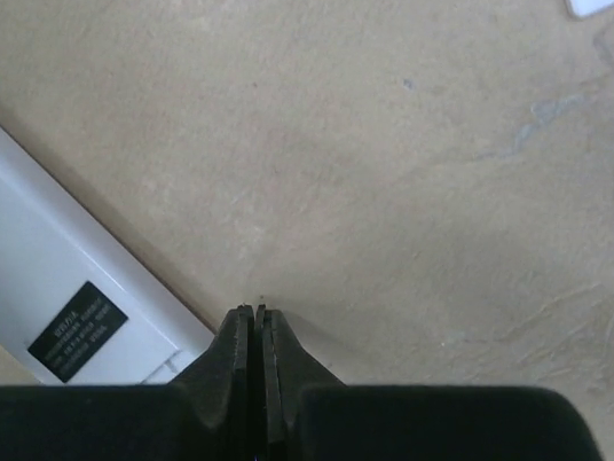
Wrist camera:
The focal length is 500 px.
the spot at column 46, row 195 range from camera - 0.143 metres
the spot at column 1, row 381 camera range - 0.181 metres
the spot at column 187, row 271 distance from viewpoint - 0.159 metres
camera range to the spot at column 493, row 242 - 0.147 metres
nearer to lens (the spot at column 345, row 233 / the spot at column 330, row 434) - The spot at column 330, row 434
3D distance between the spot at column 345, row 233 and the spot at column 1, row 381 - 0.144 metres
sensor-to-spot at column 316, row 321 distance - 0.160 metres
